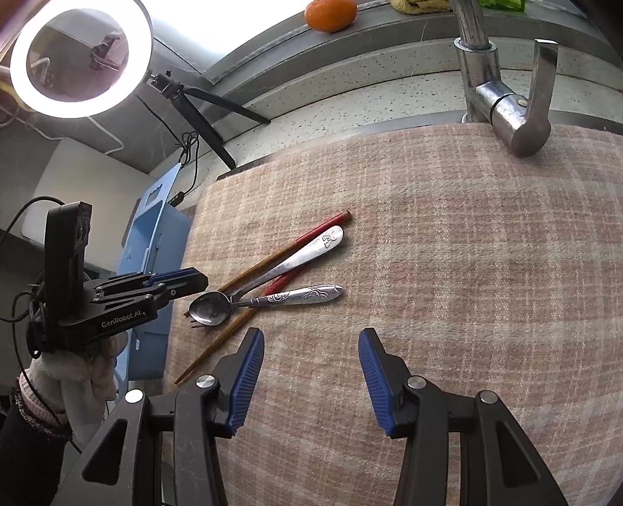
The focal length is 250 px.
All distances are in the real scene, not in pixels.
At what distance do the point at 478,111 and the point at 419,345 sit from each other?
193 mm

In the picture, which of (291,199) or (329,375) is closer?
(329,375)

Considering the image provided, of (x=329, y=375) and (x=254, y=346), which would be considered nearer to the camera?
(x=254, y=346)

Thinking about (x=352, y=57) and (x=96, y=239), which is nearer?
(x=352, y=57)

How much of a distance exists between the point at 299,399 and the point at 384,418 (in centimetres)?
11.4

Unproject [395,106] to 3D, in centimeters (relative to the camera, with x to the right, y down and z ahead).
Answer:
(10.1, -18.0, 25.4)

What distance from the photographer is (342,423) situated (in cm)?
13.6

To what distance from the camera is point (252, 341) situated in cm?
9.7

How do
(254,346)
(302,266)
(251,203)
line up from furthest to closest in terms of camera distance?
(251,203), (302,266), (254,346)

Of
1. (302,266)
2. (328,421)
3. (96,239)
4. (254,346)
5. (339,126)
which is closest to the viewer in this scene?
(254,346)

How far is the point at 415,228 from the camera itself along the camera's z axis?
0.155 metres

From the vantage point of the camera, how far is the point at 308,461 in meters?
0.136

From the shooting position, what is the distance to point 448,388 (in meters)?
0.111

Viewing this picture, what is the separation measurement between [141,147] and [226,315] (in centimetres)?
51.7

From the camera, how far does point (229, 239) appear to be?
258 millimetres

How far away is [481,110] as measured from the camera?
0.471 feet

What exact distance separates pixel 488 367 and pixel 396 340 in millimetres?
61

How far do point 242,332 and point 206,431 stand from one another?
0.165 metres

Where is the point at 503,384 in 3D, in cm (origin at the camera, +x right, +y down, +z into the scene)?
(10.7, 7.0, 9.4)

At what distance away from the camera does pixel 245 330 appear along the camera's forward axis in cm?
20.7

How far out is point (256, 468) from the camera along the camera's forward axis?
0.154 m

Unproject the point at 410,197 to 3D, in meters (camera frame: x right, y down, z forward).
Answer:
(0.069, -0.040, 0.163)

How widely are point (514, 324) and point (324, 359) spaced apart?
126 millimetres
